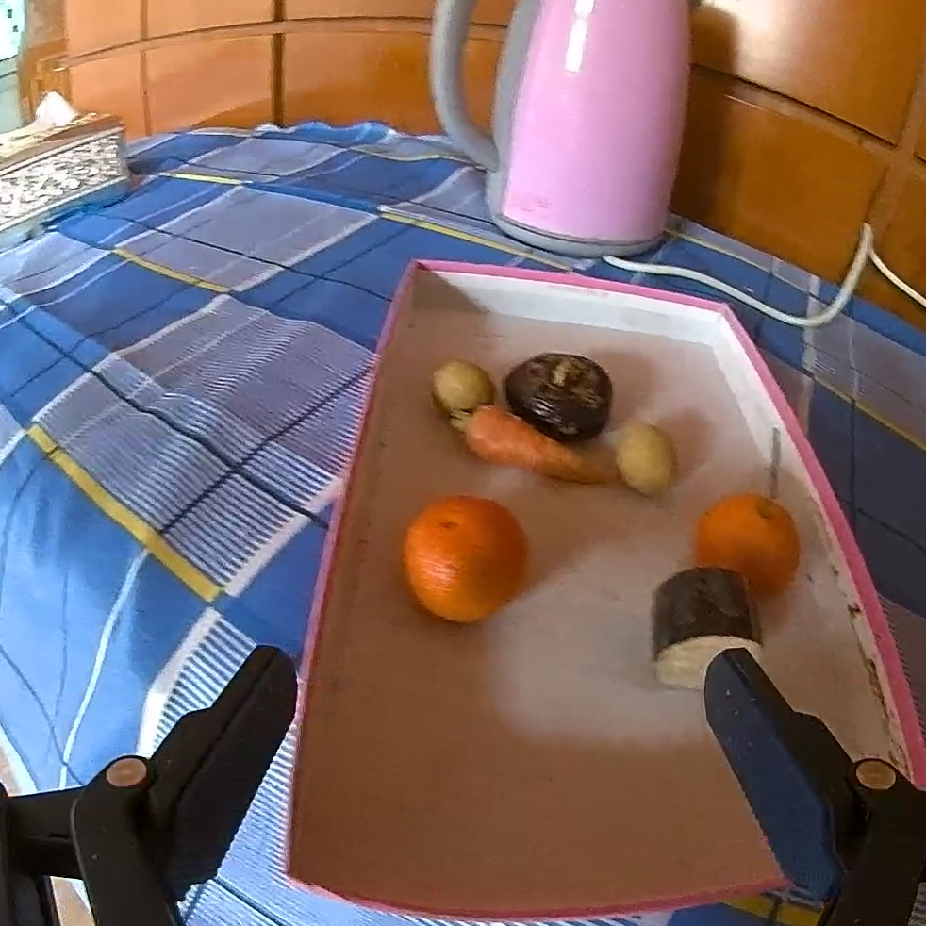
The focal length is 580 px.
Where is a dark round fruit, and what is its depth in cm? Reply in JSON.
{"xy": [558, 392], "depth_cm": 23.6}
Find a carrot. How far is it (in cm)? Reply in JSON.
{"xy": [495, 435], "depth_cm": 22.2}
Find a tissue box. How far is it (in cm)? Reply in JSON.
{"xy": [81, 175], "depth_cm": 39.8}
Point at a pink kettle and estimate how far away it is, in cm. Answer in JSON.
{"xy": [589, 99], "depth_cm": 31.4}
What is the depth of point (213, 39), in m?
0.58
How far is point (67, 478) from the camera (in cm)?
20.2
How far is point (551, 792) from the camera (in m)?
0.15
